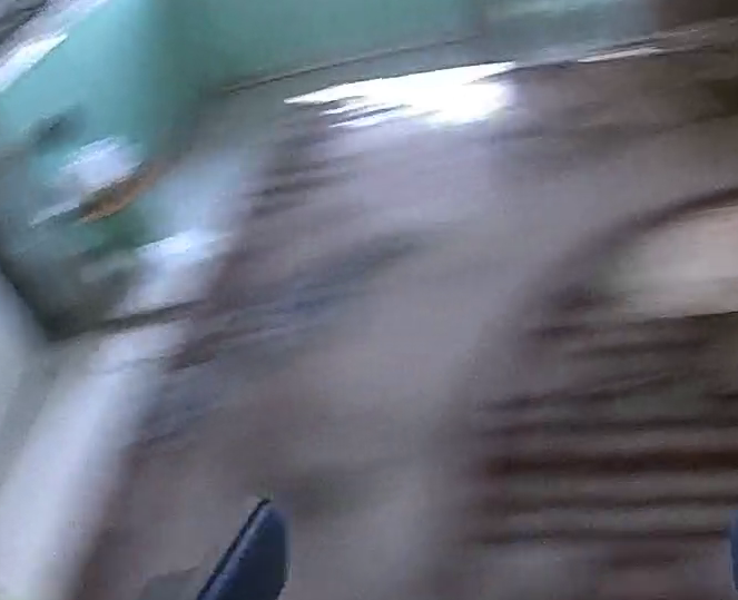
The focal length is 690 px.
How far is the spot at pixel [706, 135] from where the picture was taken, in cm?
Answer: around 45.0 centimeters
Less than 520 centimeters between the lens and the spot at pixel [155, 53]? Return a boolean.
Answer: true
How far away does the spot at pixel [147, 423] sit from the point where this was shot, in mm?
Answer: around 418 millimeters
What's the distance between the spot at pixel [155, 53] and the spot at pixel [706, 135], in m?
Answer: around 2.420 meters
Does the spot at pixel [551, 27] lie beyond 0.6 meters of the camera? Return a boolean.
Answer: true
